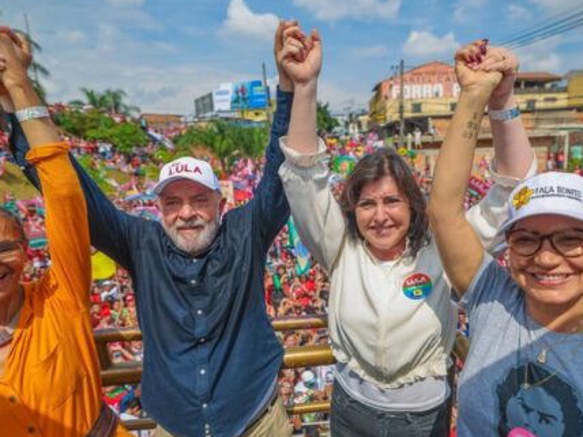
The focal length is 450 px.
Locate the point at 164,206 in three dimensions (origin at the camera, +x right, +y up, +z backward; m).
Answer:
(-0.53, 0.05, -1.95)

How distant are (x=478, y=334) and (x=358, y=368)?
56cm

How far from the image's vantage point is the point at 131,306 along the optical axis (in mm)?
9471

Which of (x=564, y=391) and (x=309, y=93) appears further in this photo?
(x=309, y=93)

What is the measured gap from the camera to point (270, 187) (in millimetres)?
1863

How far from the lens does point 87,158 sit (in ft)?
87.2

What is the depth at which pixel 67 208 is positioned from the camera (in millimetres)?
1588

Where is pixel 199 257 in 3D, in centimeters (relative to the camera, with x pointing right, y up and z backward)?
(-38, -16, -191)

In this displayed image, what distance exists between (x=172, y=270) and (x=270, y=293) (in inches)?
312

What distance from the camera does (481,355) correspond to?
4.35 feet

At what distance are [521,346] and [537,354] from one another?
0.05 meters

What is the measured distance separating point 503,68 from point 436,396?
1251mm

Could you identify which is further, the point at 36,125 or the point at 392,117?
the point at 392,117

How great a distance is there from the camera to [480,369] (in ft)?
4.29

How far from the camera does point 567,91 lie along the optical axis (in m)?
45.1

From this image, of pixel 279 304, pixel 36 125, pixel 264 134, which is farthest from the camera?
pixel 264 134

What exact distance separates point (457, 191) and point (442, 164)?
0.10 metres

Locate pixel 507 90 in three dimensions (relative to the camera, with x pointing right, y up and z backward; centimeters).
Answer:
(77, 46, -153)

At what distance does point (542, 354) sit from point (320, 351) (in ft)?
3.25

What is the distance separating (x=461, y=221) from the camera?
4.68 feet

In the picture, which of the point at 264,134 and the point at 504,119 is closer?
the point at 504,119

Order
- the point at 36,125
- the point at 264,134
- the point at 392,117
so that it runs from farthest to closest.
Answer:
1. the point at 392,117
2. the point at 264,134
3. the point at 36,125

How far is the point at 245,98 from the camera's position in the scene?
67.4 meters
